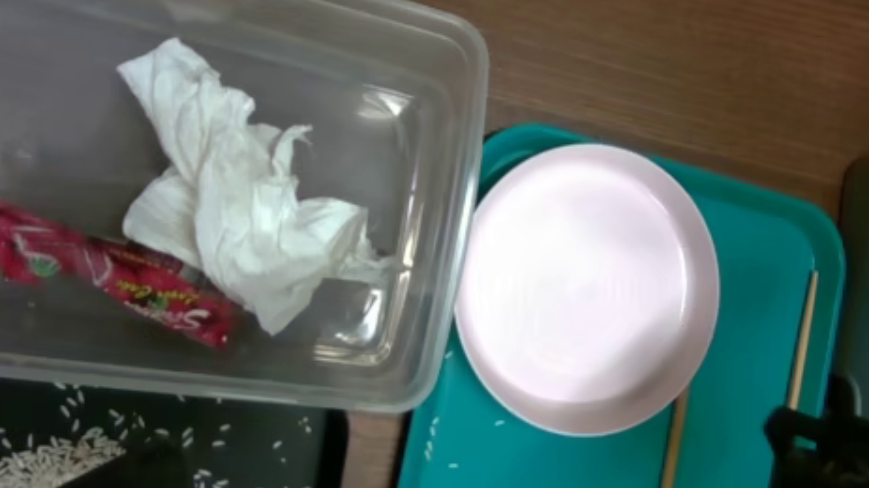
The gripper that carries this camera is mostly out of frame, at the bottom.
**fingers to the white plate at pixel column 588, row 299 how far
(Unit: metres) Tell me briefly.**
That's about 0.320 m.

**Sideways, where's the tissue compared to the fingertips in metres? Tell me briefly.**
My estimate is 0.133 m left.

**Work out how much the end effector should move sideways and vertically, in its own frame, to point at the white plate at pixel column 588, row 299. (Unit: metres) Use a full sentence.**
It's 0.068 m right and 0.132 m down in the gripper's frame.

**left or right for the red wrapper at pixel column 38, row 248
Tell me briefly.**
Left, that's it.

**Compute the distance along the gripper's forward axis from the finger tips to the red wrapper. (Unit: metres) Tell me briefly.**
0.201 m along the approach axis.

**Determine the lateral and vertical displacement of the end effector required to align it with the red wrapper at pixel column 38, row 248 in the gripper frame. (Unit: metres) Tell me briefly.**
It's 0.223 m left and 0.056 m down.

